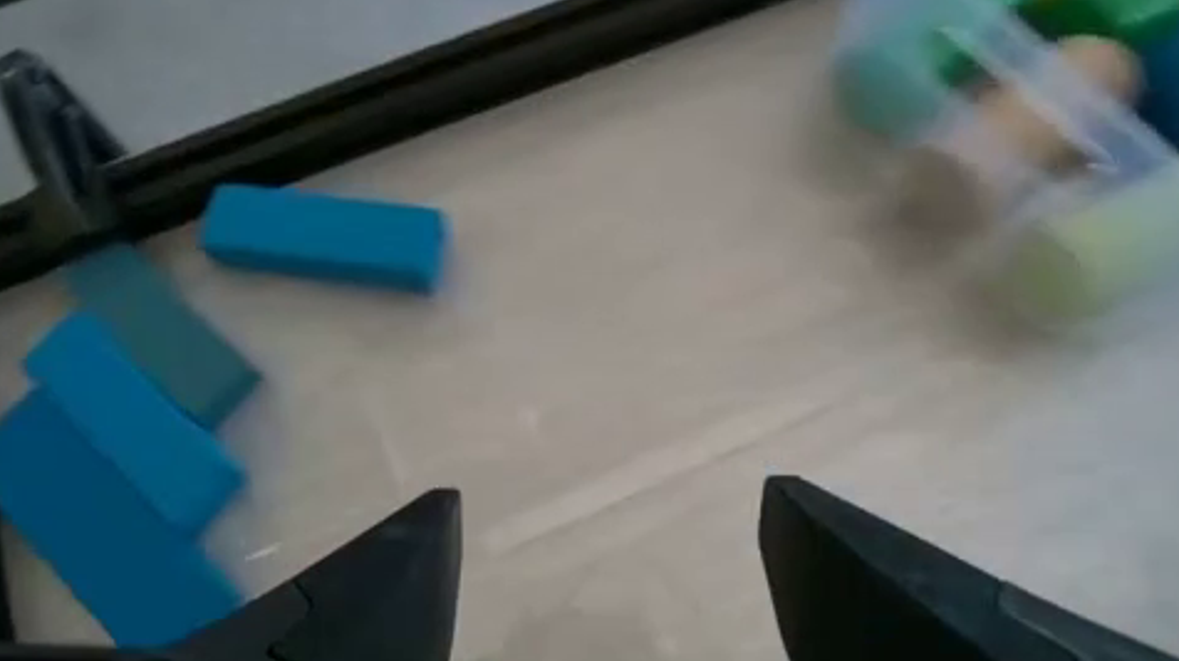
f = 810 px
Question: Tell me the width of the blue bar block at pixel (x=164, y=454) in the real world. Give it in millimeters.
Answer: I'd estimate 23 mm.

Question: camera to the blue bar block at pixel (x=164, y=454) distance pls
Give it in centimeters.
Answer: The depth is 23.0 cm.

